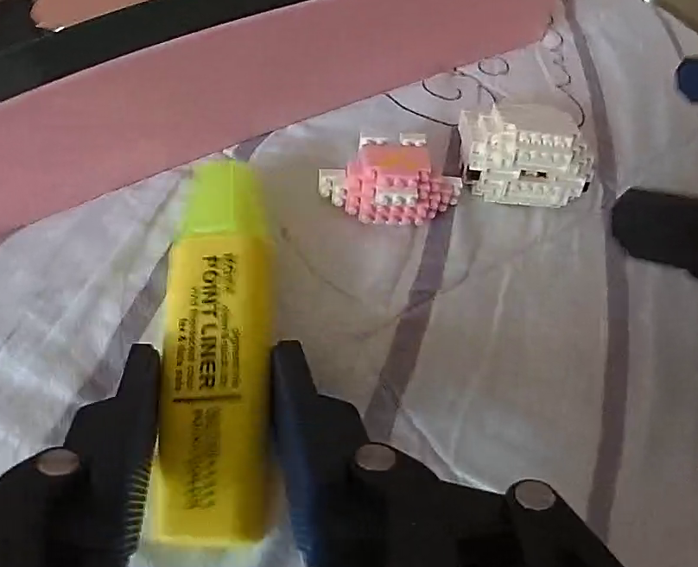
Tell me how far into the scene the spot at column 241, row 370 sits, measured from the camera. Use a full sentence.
The distance between the lens and the spot at column 241, row 370 is 11.0 cm.

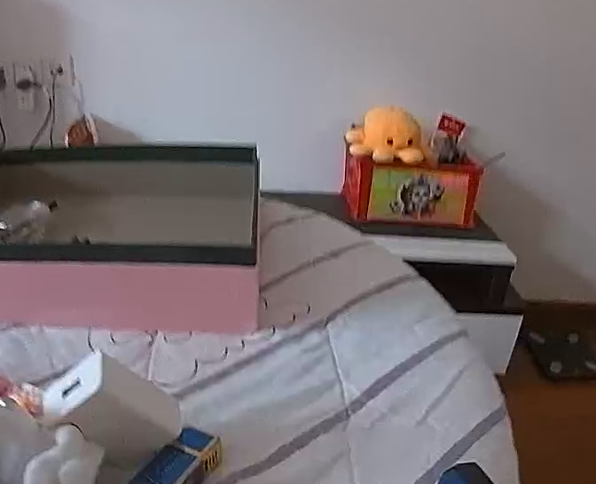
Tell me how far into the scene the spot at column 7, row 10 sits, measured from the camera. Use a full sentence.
The distance between the lens and the spot at column 7, row 10 is 122.6 cm.

